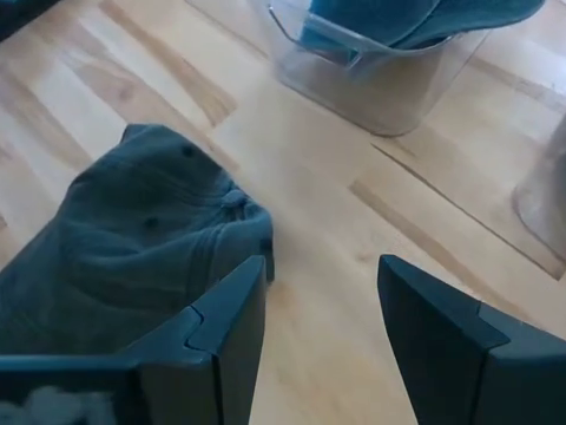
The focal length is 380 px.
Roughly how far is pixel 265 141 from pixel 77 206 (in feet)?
0.51

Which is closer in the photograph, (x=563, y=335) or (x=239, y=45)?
(x=563, y=335)

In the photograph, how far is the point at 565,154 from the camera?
0.28m

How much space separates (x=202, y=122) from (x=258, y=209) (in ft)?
0.40

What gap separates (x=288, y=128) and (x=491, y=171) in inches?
6.56

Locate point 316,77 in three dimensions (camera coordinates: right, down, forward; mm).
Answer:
(31, -124, 349)

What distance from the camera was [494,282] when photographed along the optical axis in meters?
0.25

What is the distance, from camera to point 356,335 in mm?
256

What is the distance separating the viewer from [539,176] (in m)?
0.28

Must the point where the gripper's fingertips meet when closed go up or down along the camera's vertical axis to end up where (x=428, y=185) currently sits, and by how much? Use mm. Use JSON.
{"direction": "up", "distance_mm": 39}

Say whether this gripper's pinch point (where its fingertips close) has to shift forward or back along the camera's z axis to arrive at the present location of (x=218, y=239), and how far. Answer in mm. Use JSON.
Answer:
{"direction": "forward", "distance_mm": 126}

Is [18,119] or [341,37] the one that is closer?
[341,37]

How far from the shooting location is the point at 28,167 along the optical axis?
36.4 cm

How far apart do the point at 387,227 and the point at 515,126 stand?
0.14 meters

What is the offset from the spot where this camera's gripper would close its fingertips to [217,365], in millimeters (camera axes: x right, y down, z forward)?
(-24, 5, -48)

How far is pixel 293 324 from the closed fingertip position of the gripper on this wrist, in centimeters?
16.8

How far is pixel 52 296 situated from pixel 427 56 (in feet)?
1.16

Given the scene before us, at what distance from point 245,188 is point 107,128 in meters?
0.16

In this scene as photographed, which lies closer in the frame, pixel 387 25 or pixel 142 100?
pixel 387 25

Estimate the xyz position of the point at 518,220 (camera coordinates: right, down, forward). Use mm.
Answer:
(169, 5, 268)

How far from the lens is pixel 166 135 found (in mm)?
321

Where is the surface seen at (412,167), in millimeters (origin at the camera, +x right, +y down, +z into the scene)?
(102, -36, 299)

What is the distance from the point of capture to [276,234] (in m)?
0.29

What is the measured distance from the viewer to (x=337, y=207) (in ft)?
0.97

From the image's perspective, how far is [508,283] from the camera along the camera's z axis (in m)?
0.25
